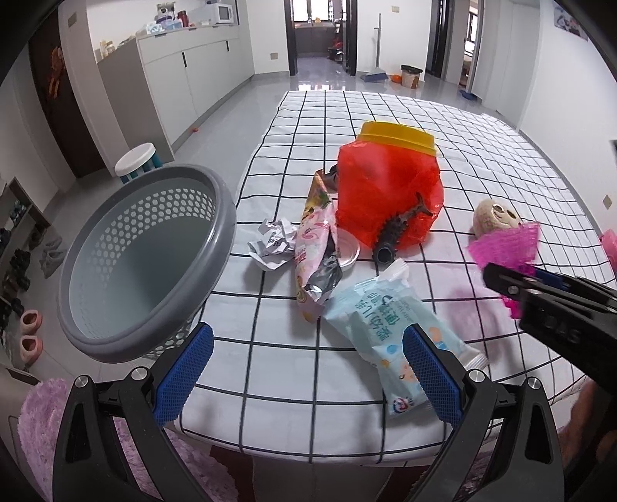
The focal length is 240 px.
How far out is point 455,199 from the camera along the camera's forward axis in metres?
0.25

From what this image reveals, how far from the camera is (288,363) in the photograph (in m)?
0.15

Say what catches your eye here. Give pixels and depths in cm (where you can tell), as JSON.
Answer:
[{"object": "yellow-lidded tub", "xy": [399, 133], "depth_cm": 16.0}, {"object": "purple rug", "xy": [39, 417]}, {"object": "dark toy", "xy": [397, 232], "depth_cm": 19.2}, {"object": "red plastic bag", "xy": [386, 193], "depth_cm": 18.0}, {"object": "blue wipes pack", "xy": [390, 328], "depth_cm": 13.4}, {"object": "crumpled paper", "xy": [272, 245], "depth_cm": 18.5}]

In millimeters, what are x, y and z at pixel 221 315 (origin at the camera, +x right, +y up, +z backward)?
(-68, -45, -173)

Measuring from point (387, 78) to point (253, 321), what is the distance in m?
3.03

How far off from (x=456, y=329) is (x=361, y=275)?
0.09 meters

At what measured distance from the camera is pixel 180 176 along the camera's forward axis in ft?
0.91

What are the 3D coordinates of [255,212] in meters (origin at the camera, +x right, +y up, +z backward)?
(-0.055, 0.048, -0.236)

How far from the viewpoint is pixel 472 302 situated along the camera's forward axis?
17.1cm

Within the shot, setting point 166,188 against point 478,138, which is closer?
point 166,188

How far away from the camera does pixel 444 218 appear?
0.23 m

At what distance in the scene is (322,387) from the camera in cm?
14.2

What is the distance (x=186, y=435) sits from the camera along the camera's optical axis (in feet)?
0.39

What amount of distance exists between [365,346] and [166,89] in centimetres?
155.9

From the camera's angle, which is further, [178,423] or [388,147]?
[388,147]

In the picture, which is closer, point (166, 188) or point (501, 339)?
point (501, 339)

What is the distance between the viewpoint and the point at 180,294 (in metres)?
0.16

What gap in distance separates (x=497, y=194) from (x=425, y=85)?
3332 mm
